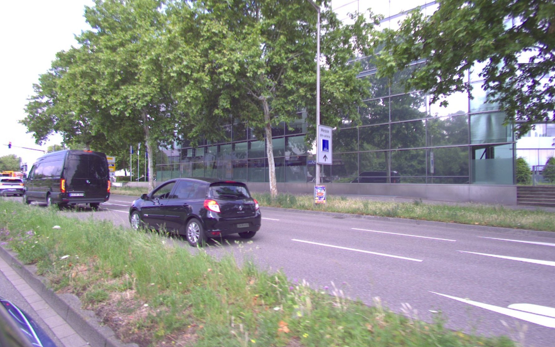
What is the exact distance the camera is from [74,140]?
3943 cm

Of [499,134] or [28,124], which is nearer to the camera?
[499,134]

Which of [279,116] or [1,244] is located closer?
[1,244]

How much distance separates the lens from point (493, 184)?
62.2ft

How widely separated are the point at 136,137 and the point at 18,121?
45.7 feet

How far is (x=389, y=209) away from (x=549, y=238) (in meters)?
5.82

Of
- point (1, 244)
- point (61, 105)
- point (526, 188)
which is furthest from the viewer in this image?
point (61, 105)

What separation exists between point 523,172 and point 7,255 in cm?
2286

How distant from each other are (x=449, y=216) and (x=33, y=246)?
12.9 m

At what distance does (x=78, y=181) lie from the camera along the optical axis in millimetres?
11338

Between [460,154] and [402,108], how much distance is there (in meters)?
8.22

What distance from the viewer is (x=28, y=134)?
34232 millimetres

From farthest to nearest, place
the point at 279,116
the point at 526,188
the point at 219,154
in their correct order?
the point at 219,154 → the point at 526,188 → the point at 279,116

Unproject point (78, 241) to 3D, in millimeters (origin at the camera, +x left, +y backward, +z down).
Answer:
(3297, -5136, 1089)

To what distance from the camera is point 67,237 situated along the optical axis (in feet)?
18.8

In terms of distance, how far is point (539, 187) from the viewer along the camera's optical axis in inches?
691

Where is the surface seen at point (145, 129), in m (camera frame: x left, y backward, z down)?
(11.25, -26.46, -3.63)

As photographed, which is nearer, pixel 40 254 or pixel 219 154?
pixel 40 254

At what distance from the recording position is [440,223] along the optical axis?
1106 cm

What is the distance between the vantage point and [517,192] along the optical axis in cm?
1822

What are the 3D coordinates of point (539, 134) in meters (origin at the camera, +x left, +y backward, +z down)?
(-14.88, -17.75, -2.13)

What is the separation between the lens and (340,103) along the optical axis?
16.2 metres

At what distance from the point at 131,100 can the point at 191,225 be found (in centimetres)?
1833
